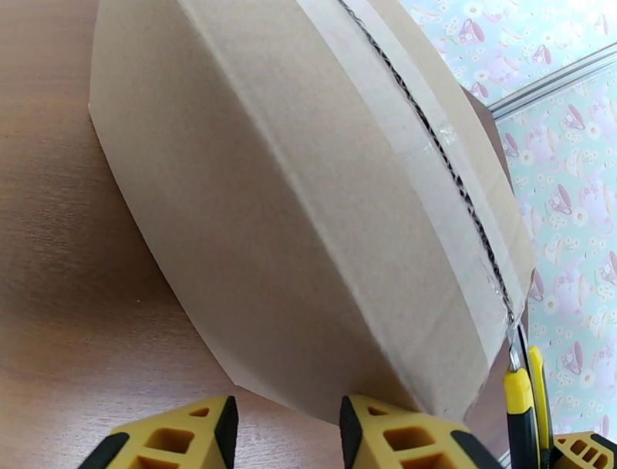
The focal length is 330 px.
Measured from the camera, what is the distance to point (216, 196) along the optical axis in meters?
0.09

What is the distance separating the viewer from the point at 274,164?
63 millimetres

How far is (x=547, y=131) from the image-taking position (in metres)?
0.50

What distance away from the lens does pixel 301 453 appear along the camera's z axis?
220mm

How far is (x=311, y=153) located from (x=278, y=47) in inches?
1.13

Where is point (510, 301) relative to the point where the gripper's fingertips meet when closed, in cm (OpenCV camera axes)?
(8.5, -2.5, 1.6)

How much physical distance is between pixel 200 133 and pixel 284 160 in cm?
3.0

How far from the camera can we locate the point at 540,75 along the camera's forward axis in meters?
0.47

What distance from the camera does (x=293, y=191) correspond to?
0.207 feet

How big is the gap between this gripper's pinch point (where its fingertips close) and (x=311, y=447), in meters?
0.18

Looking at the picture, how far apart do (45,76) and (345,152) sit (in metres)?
0.27

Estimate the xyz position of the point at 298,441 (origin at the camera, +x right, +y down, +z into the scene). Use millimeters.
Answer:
(5, 157, 222)

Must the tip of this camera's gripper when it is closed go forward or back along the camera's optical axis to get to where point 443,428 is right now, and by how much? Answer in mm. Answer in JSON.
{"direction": "back", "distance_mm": 29}

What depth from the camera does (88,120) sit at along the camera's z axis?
0.19 metres

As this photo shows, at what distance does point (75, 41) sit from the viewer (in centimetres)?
19.0

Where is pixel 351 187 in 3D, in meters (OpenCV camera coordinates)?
(0.013, -0.012, 0.069)

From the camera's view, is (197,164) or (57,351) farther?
(57,351)

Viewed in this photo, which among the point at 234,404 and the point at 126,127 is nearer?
the point at 234,404

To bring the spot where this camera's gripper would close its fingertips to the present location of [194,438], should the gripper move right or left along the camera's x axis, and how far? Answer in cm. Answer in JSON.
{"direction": "left", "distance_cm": 2.5}

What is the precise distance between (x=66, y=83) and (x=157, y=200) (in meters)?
0.17

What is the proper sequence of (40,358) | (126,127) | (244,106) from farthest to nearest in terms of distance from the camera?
(40,358)
(126,127)
(244,106)

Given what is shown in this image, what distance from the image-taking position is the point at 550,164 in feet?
1.66

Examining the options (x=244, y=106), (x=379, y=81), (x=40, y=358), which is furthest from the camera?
(x=40, y=358)

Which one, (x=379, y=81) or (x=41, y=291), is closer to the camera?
(x=379, y=81)

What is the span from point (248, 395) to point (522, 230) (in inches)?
7.95

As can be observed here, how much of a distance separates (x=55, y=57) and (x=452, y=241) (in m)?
0.31

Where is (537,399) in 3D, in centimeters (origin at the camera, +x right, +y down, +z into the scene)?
(11.4, 7.3, 10.1)
